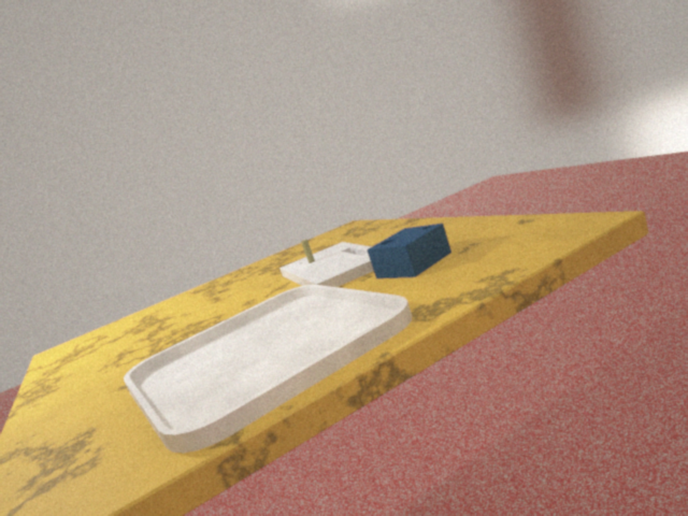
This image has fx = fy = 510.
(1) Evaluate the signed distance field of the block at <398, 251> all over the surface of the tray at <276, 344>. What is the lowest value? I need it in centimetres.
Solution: ~6.4 centimeters.
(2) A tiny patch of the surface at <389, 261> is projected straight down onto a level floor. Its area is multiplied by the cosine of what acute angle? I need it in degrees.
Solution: ~90°.
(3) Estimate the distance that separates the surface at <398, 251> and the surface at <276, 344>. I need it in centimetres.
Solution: ~19.1 centimeters.
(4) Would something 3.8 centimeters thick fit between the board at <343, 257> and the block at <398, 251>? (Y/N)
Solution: N.
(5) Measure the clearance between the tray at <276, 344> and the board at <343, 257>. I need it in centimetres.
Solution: ~0.5 centimeters.
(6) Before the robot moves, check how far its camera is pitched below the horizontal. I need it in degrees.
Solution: ~12°.
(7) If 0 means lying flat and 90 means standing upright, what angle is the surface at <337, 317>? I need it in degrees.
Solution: ~0°.
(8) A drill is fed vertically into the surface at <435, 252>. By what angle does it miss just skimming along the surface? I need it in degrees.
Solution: ~0°.
